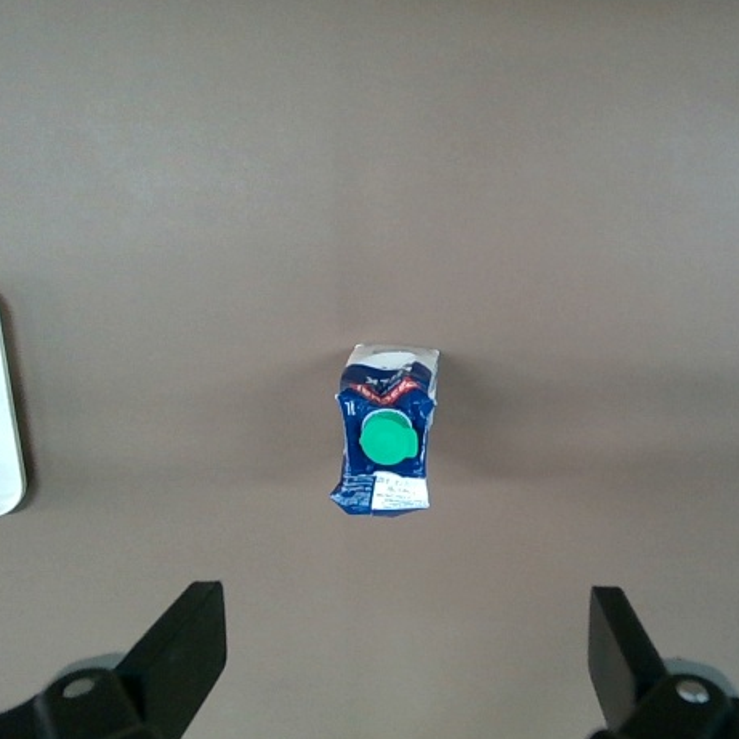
<question>How far away does the milk sit from the point where this was shot? Tell me briefly.</question>
<answer>374 mm, roughly.</answer>
<question>How wide is the milk from the gripper's point of view? Tell me briefly.</question>
<answer>Looks like 52 mm.</answer>
